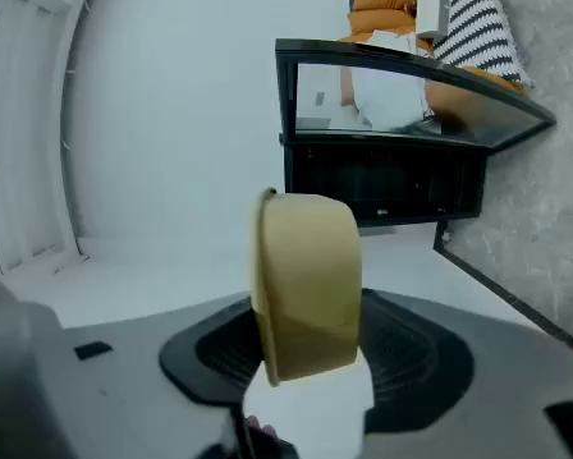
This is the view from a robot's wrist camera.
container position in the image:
(307, 285)
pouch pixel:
Pouch not found.
